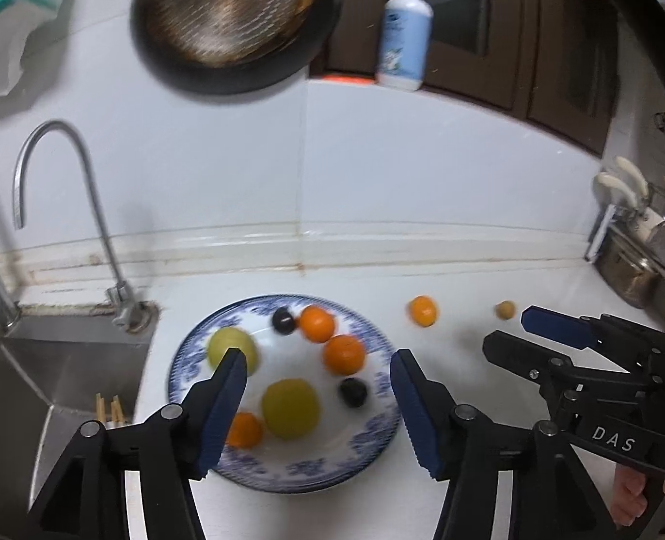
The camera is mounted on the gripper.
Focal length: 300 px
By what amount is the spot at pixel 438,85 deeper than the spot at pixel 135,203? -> 50 mm
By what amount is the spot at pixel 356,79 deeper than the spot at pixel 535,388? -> 49 mm
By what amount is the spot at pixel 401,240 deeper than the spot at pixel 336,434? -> 204 mm
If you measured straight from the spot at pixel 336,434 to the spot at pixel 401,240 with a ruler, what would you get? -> 285 mm
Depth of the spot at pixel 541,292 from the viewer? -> 421 mm
